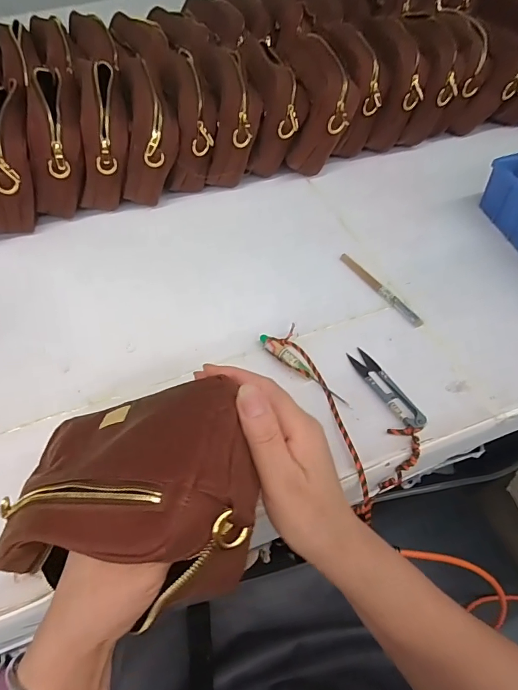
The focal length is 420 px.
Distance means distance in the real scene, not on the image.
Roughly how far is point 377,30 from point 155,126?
35.4 cm

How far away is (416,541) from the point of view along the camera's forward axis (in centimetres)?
116.9

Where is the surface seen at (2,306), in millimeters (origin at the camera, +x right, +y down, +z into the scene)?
(-294, -43, 486)

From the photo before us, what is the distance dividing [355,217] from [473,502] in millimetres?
926

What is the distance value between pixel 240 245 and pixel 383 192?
0.245 metres

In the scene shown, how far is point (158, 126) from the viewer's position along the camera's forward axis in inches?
20.80

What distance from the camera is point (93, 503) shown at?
214 millimetres

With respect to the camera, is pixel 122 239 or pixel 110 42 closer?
pixel 122 239

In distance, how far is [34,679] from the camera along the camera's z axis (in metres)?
0.209

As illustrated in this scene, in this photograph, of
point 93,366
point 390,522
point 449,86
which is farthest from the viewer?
point 390,522

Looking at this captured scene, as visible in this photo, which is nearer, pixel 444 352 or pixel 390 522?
pixel 444 352

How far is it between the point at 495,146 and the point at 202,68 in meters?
0.461

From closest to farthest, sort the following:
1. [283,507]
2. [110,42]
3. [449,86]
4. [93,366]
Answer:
[283,507] → [93,366] → [449,86] → [110,42]

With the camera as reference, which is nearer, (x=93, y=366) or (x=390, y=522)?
(x=93, y=366)

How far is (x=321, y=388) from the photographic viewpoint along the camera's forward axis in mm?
407

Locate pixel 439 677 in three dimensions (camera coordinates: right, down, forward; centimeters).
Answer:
(11.6, 21.4, 25.6)

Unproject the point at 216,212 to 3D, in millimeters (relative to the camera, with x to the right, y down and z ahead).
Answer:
(-59, -183, 597)

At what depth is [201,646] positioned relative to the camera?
0.425 metres

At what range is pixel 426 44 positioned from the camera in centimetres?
58.0

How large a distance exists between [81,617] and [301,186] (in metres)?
0.568

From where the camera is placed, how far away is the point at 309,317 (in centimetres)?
46.2

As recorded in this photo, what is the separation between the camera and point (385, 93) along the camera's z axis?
1.978 ft

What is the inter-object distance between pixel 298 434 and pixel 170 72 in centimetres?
56.9
